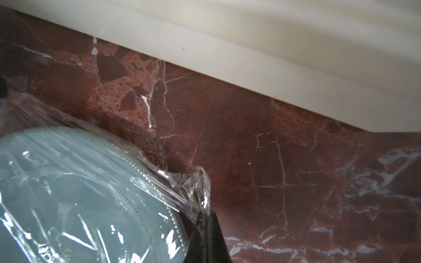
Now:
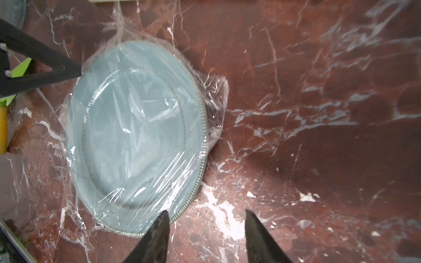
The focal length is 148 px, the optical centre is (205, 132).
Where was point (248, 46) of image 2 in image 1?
[254, 157]
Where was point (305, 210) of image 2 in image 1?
out of view
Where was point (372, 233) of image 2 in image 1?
out of view
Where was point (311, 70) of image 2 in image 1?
[322, 208]
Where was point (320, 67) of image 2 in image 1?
[332, 206]
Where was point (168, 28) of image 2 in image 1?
[143, 97]
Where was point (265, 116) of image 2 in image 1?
[267, 253]
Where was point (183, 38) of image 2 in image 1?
[165, 119]
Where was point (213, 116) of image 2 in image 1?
hidden
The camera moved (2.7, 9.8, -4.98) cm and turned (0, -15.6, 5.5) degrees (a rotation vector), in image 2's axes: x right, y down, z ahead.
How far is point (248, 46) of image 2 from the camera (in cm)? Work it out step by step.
In image 1: (254, 157)
Lens distortion: small, but non-square pixels can throw off triangulation
Depth ≈ 15.5 cm
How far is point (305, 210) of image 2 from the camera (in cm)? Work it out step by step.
In image 1: out of view, so can't triangulate
Depth ≈ 13.6 cm
